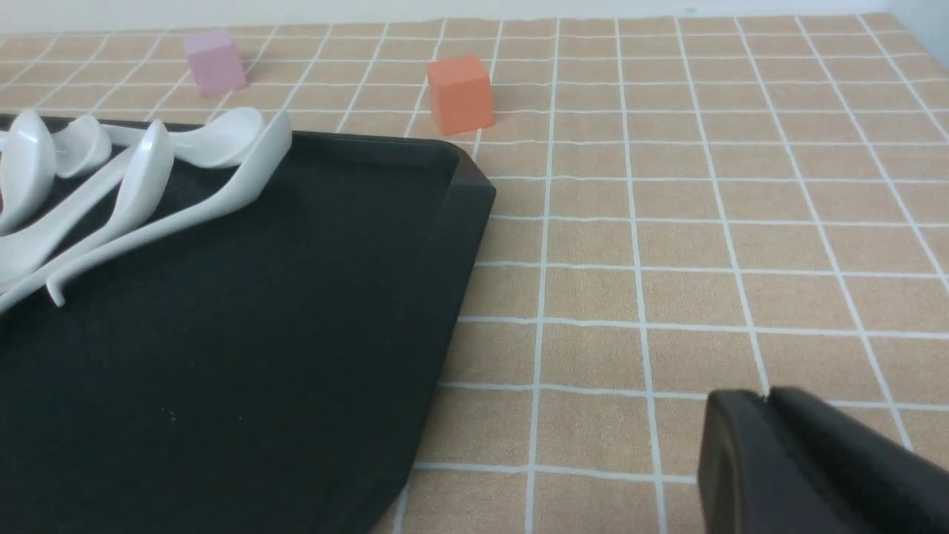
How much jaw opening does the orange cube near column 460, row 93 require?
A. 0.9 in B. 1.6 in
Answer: B. 1.6 in
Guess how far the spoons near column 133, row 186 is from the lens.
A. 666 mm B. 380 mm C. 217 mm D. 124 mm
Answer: B. 380 mm
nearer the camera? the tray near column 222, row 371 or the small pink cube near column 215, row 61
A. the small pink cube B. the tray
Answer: B. the tray
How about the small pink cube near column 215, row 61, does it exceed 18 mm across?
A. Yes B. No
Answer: A. Yes
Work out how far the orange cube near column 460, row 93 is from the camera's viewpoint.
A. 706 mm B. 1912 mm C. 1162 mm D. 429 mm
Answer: D. 429 mm
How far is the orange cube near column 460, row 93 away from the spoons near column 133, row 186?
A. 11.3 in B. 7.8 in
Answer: B. 7.8 in
